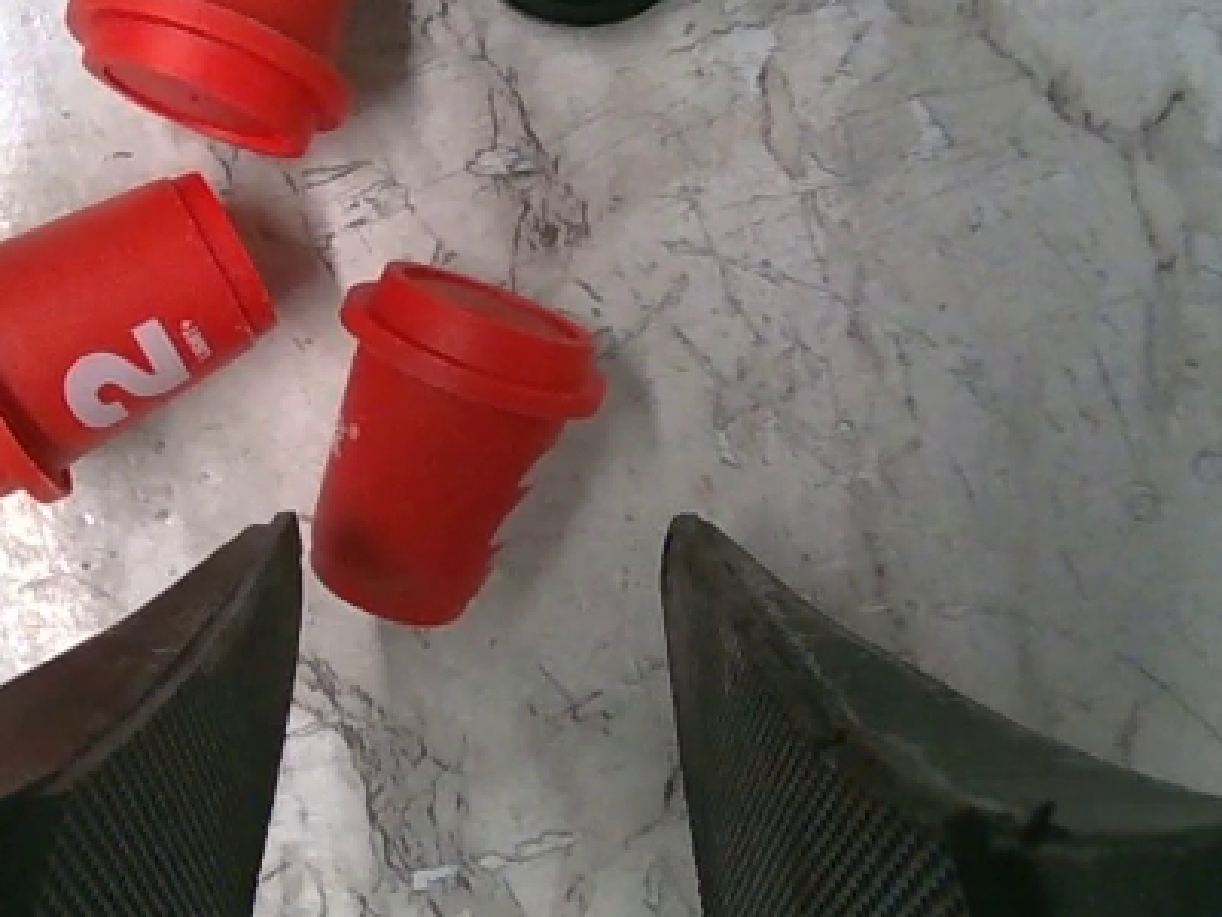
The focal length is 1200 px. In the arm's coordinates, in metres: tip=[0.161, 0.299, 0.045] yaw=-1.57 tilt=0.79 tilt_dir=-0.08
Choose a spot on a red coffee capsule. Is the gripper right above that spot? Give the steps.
Red coffee capsule: at (28, 345)
Spot straight below the gripper: (452, 547)
Gap right in the picture ≈ -0.051 m
Gap up in the picture ≈ 0.027 m
Picture right, in the arm's axes = (cos(yaw), sin(yaw)) = (cos(-1.57), sin(-1.57)) = (0.001, -1.000)
Picture up, in the arm's axes = (-sin(yaw), cos(yaw)) = (1.000, 0.001)
Move = gap right × picture right + gap up × picture up = -0.051 × (0.001, -1.000) + 0.027 × (1.000, 0.001) = (0.027, 0.051) m
Goal = tip + move = (0.161, 0.299) + (0.027, 0.051) = (0.188, 0.350) m
Distance to move = √(0.027² + 0.051²) = 0.058 m
Lined up (within 0.02 m)? 0.058 ≥ 0.02, so no
